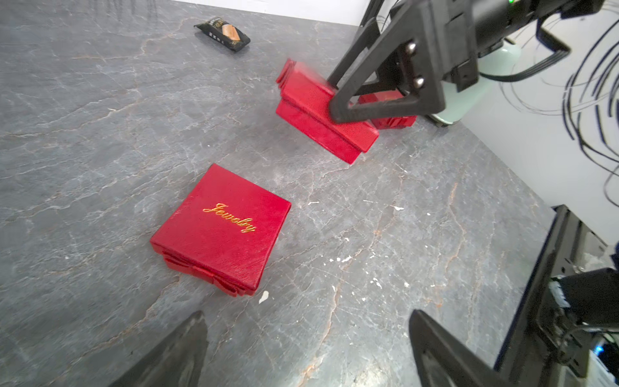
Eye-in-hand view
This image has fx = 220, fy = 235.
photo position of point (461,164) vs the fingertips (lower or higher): higher
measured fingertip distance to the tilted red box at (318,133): 13.2 cm
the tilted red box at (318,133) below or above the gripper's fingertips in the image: above
